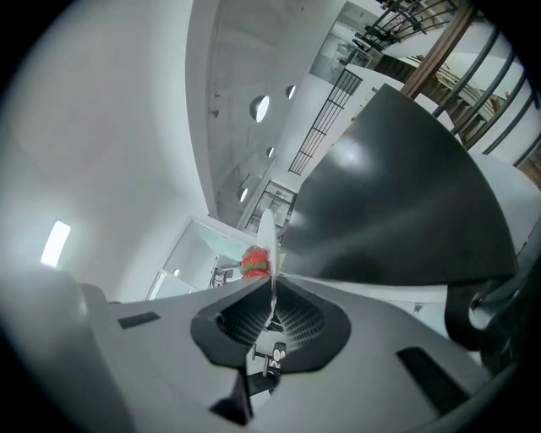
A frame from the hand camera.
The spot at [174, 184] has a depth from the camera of 1.6 meters.
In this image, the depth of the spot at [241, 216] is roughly 4.8 meters.
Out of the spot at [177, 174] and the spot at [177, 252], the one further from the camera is the spot at [177, 252].
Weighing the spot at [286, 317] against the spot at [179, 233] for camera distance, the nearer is the spot at [286, 317].
